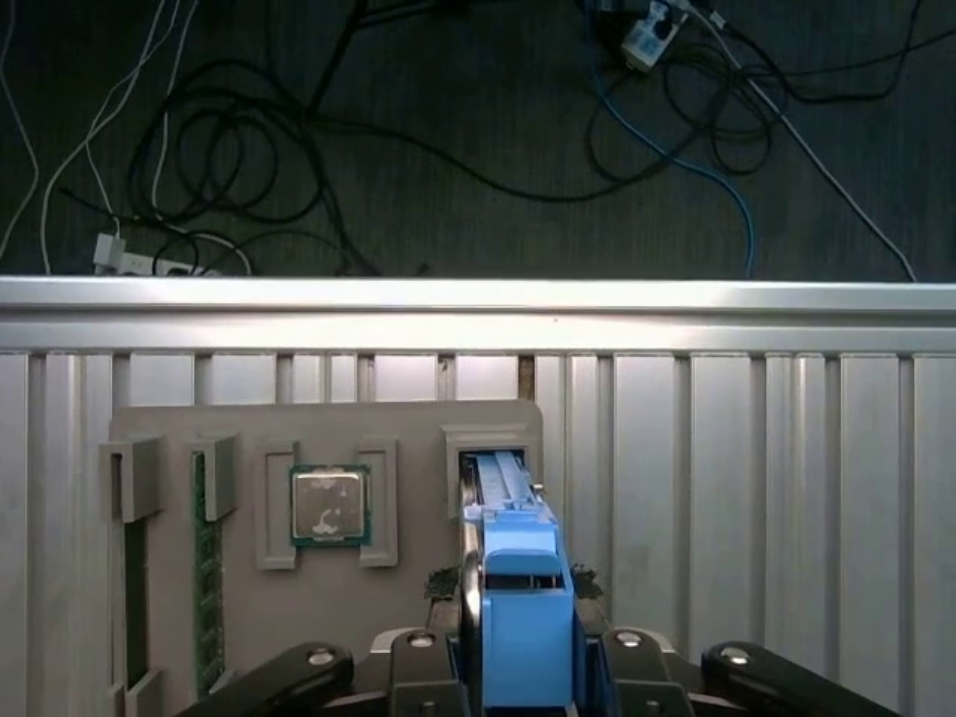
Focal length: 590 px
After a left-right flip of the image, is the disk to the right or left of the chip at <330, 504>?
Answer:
left
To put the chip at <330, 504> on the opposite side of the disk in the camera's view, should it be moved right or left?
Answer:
right
